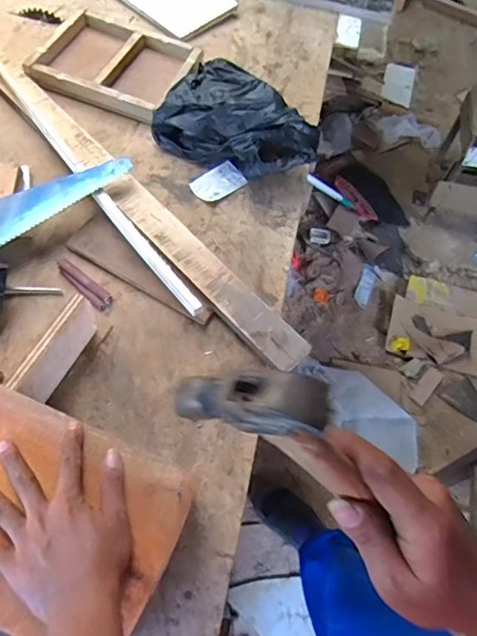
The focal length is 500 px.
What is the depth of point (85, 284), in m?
0.732
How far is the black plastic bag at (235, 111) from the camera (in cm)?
87.9
